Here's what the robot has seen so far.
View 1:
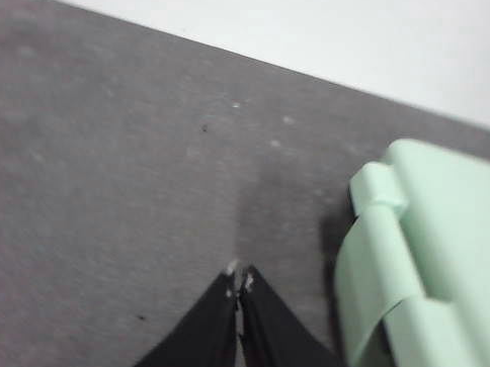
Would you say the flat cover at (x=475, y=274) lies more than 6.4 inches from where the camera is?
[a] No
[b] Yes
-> b
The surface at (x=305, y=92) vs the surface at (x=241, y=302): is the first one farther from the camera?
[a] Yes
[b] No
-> a
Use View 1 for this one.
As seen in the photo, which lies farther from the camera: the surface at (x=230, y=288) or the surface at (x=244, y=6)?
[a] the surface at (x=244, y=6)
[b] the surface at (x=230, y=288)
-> a
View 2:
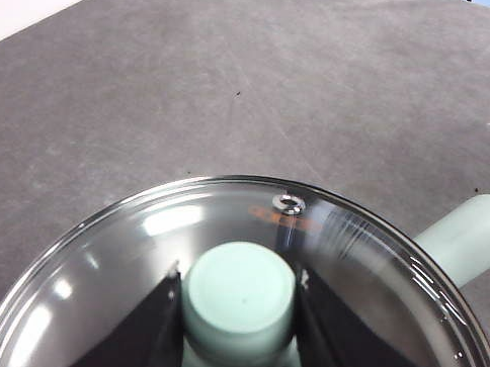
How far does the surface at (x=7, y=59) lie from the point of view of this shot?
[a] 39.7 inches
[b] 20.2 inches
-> b
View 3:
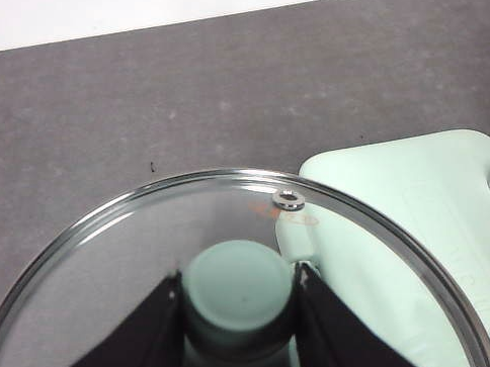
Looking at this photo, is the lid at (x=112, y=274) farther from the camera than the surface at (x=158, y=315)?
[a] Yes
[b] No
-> a
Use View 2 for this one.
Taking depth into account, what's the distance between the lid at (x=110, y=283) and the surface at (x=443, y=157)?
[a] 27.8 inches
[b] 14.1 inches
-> b
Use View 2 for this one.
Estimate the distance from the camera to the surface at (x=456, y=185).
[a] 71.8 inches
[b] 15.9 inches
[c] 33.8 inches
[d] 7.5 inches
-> b
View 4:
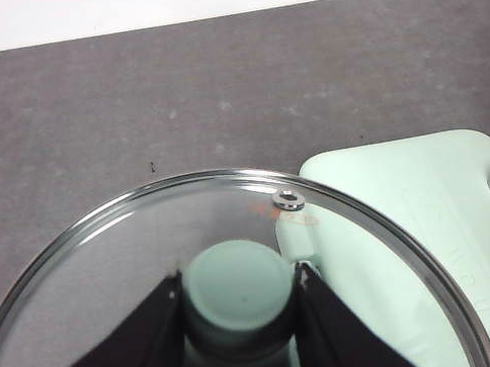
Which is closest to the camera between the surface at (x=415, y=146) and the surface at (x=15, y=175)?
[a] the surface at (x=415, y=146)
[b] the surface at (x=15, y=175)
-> a
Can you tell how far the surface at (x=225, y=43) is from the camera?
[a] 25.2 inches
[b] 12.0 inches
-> a
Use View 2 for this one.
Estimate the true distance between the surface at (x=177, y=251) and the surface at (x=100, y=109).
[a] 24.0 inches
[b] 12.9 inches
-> b
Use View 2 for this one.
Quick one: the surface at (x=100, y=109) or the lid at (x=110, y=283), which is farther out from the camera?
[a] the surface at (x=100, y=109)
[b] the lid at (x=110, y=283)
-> a
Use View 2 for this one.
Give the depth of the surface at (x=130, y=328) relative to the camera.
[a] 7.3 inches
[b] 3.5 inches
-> b
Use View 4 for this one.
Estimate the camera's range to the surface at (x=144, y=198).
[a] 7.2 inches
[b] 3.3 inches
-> a
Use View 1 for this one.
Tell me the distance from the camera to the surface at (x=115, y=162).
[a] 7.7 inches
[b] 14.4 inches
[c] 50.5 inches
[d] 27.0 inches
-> b
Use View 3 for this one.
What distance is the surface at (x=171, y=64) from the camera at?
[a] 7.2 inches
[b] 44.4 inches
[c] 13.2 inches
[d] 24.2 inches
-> d
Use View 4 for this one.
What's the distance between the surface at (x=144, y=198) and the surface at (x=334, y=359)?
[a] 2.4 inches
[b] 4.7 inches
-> b
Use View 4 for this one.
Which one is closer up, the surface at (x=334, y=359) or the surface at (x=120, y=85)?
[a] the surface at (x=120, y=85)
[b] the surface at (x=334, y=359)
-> b
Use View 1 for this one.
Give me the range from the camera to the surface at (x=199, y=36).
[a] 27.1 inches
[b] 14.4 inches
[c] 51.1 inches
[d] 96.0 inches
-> a
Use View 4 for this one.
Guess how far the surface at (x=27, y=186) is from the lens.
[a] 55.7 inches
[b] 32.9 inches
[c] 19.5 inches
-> c
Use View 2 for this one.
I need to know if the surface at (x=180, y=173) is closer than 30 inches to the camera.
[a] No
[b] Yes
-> b
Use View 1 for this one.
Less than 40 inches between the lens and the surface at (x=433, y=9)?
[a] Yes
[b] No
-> a
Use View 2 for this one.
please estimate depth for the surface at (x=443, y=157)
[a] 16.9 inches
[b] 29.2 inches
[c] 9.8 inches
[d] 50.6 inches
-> a
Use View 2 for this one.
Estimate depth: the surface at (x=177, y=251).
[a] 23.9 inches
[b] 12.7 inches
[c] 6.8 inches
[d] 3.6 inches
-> c
